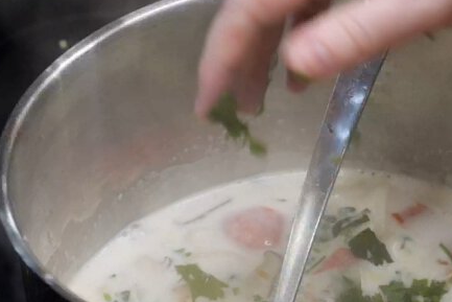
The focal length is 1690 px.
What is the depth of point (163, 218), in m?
0.828
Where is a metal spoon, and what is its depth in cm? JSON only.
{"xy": [318, 187], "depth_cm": 73.8}
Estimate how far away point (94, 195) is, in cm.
79.2
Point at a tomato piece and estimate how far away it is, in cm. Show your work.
Position in the image: (257, 228)
Endpoints: (223, 225), (283, 231)
Size in the image = √((283 − 223)² + (231 − 225)²) = 60 px
Real size ≈ 2.9 cm
Distance = focal length × real size ÷ size in the image = 1690 × 2.9 ÷ 60 = 81.7 cm
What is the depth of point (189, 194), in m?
0.841
